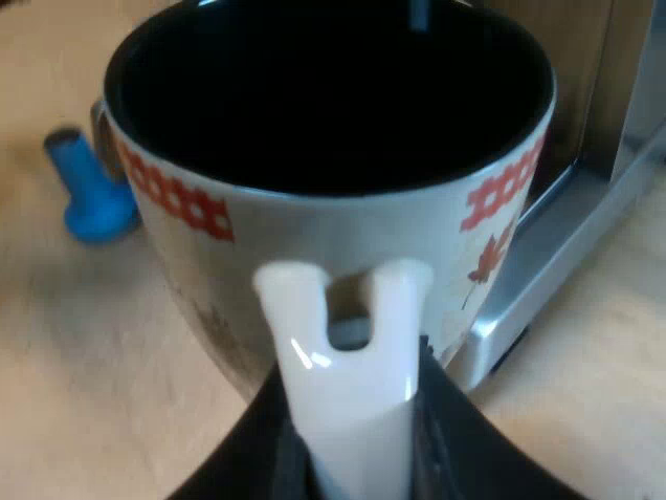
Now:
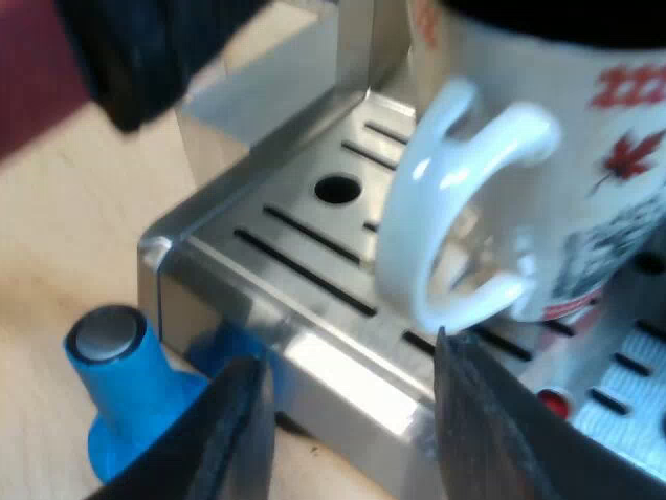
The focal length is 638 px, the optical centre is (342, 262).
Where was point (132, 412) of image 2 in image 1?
[83, 191]
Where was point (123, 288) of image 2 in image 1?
hidden
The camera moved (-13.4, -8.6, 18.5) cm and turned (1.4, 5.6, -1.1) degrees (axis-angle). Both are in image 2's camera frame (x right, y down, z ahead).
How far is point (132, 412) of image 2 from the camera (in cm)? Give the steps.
Same point in image 1: (83, 191)
Lens distortion: small
With the camera's turn undone = (83, 191) rotated by (-1.4, -5.6, 1.1) degrees = (9, 198)
Shift in y = 198 − 412 = -214 px
Pixels from centre = 198 − 262 = -64 px
Depth = (focal length × move down − pixels from centre × move ahead) ÷ shift = (638 × (-8.6) − (-64) × 18.5) ÷ (-214) = (-5486.8 − (-1184)) ÷ (-214) = -4302.8 ÷ (-214) = 20.1 cm
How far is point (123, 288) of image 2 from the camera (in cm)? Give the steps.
Same point in image 1: hidden, so can't triangulate
Depth by eye ≈ 30.2 cm
